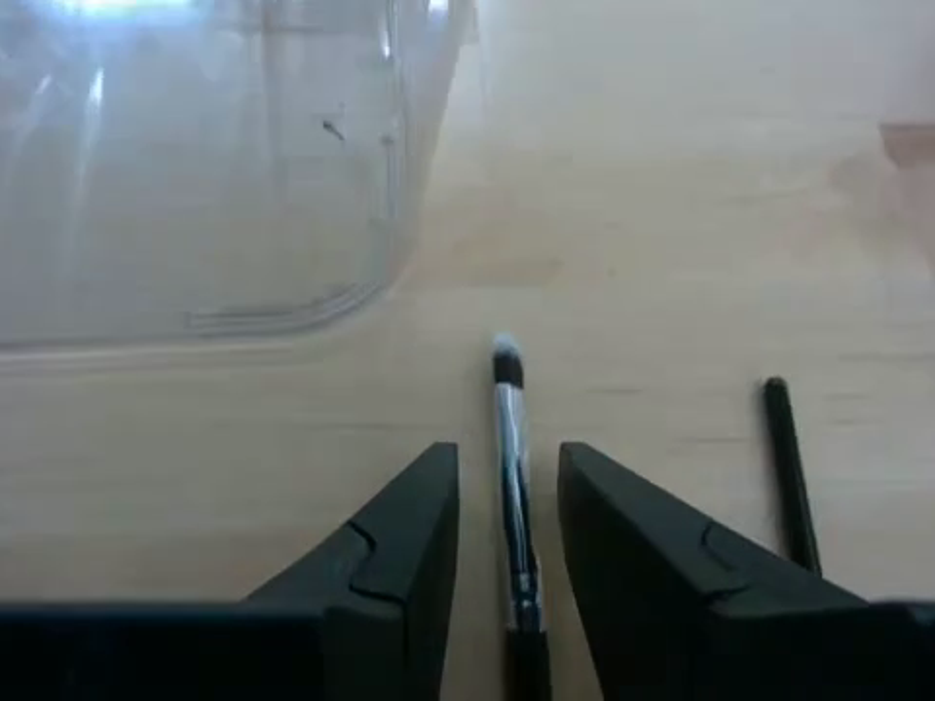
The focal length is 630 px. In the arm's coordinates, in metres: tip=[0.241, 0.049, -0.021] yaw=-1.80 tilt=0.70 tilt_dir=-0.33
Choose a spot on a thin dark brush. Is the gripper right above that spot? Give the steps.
Thin dark brush: at (509, 439)
Going straight down, the gripper lands at: (512, 466)
Offset right in the image ≈ -0.001 m
Offset up in the image ≈ 0.005 m
Image right, in the arm's axes = (cos(yaw), sin(yaw)) = (cos(-1.80), sin(-1.80)) = (-0.227, -0.974)
Image up, in the arm's axes = (-sin(yaw), cos(yaw)) = (0.974, -0.227)
Move = offset right × image right + offset up × image up = -0.001 × (-0.227, -0.974) + 0.005 × (0.974, -0.227) = (0.005, 0.000) m
New position = tip + move = (0.241, 0.049) + (0.005, 0.000) = (0.246, 0.049) m
Length of the move = √(0.005² + 0.000²) = 0.005 m
Lined up (within 0.02 m)? 0.005 < 0.02, so yes
